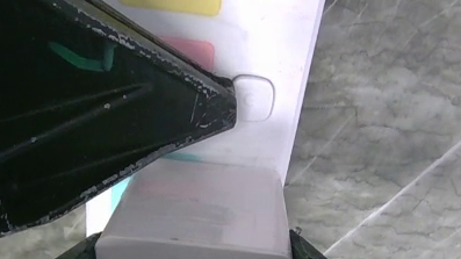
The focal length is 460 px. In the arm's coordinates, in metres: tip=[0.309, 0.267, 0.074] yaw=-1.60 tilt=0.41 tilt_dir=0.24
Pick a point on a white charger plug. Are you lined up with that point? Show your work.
White charger plug: pixel (196, 247)
Spot straight below the gripper: (194, 244)
Offset right in the image: about 0.005 m
Offset up in the image: about 0.014 m
Image right, in the arm's axes = (cos(yaw), sin(yaw)) = (cos(-1.60), sin(-1.60)) = (-0.029, -1.000)
Image up, in the arm's axes = (-sin(yaw), cos(yaw)) = (1.000, -0.029)
Move = offset right * image right + offset up * image up = 0.005 * (-0.029, -1.000) + 0.014 * (1.000, -0.029) = (0.014, -0.005) m
Goal = tip + move = (0.309, 0.267) + (0.014, -0.005) = (0.323, 0.262) m
Length of the move = sqrt(0.014^2 + (-0.005)^2) = 0.015 m
Lined up (within 0.02 m)? 0.015 < 0.02, so yes
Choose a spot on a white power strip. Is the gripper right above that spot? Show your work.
White power strip: pixel (302, 5)
Spot straight below the gripper: (194, 244)
Offset right in the image: about 0.030 m
Offset up in the image: about 0.070 m
Image right, in the arm's axes = (cos(yaw), sin(yaw)) = (cos(-1.60), sin(-1.60)) = (-0.029, -1.000)
Image up, in the arm's axes = (-sin(yaw), cos(yaw)) = (1.000, -0.029)
Move = offset right * image right + offset up * image up = 0.030 * (-0.029, -1.000) + 0.070 * (1.000, -0.029) = (0.069, -0.032) m
Goal = tip + move = (0.309, 0.267) + (0.069, -0.032) = (0.378, 0.235) m
Length of the move = sqrt(0.069^2 + (-0.032)^2) = 0.076 m
Lined up (within 0.02 m)? 0.076 >= 0.02, so no
